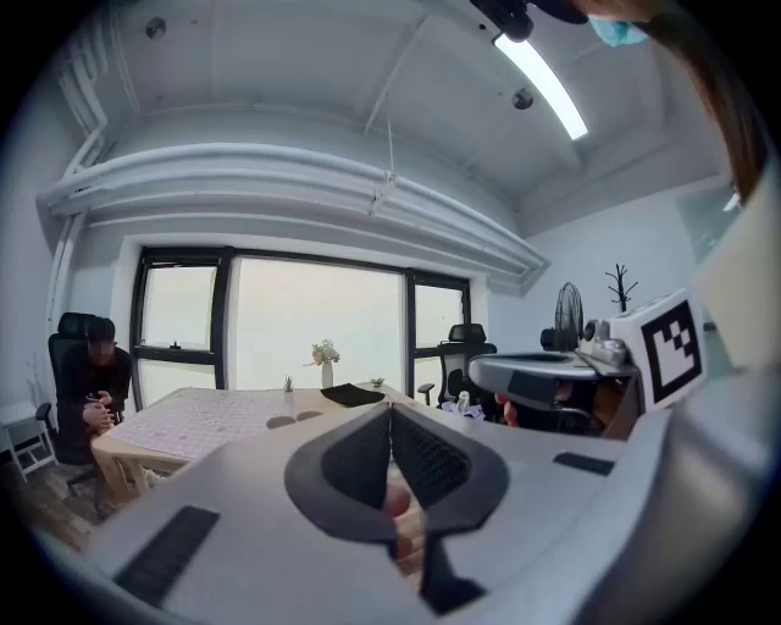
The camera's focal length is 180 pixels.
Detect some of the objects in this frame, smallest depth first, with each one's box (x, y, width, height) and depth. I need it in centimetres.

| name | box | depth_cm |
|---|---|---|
| black cloth | [321, 383, 65, 25] | 100.4 |
| small potted plant | [310, 339, 30, 49] | 105.9 |
| flower vase | [322, 361, 11, 27] | 110.2 |
| black office chair | [417, 323, 80, 85] | 164.8 |

